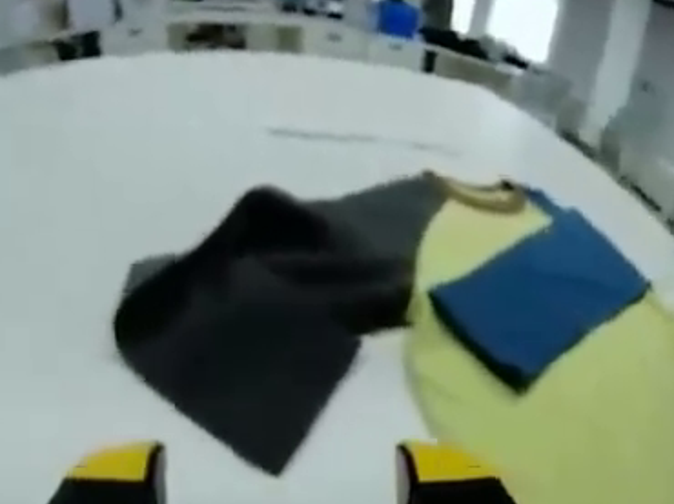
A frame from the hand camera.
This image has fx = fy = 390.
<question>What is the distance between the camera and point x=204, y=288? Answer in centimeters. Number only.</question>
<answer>20.1</answer>
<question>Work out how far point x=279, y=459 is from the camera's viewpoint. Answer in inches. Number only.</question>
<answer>5.9</answer>
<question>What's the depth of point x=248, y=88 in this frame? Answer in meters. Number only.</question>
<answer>0.590</answer>
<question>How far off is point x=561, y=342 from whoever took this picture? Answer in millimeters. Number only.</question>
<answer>236</answer>
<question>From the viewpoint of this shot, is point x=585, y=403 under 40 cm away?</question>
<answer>yes</answer>
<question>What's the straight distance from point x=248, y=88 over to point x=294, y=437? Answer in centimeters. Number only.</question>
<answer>57.3</answer>
